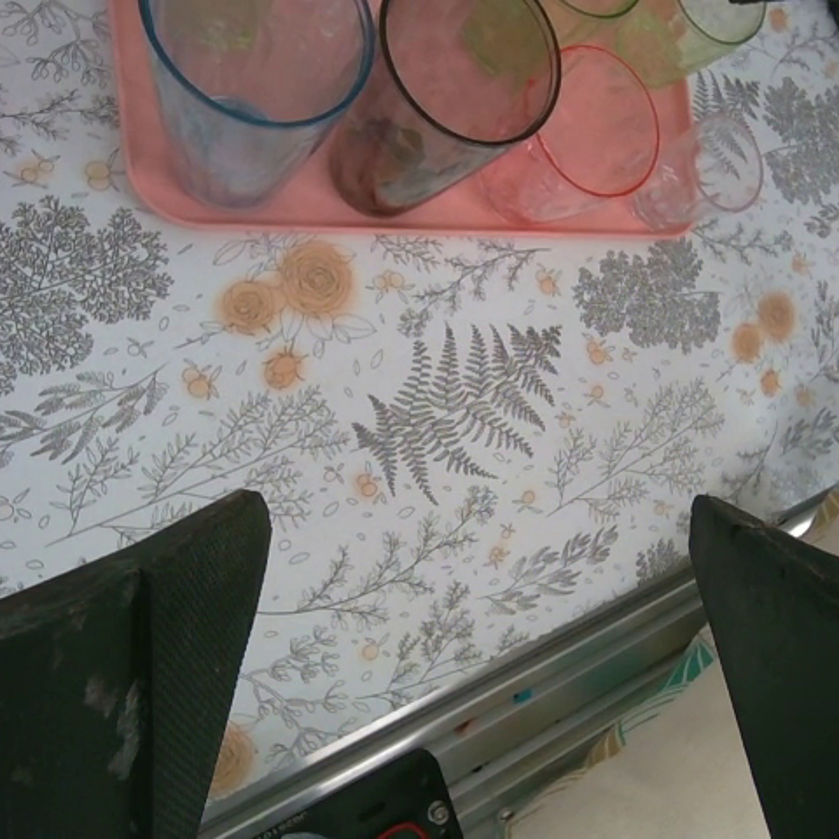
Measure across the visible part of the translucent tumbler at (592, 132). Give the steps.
Physical size: about 9.7 cm
Endpoints: (535, 221), (632, 72)
Apparent size = sqrt((632 - 535)^2 + (221 - 72)^2) = 178 px
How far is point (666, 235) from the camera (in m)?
0.497
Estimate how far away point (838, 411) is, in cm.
57.1
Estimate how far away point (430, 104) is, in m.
0.338
